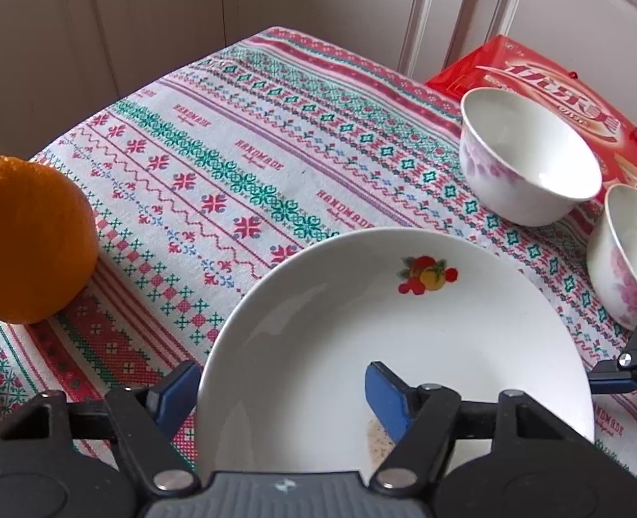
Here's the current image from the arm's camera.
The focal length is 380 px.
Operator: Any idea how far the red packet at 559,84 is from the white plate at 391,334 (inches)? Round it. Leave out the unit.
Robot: 19
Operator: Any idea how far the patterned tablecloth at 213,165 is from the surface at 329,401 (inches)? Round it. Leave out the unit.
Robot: 6
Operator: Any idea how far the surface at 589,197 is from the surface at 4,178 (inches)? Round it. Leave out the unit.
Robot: 12
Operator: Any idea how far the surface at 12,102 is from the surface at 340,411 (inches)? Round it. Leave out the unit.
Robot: 33
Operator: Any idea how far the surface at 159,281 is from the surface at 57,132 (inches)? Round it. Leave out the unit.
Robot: 31
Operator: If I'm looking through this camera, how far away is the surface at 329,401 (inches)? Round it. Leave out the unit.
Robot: 6
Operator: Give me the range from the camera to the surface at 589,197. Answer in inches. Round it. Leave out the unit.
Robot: 7
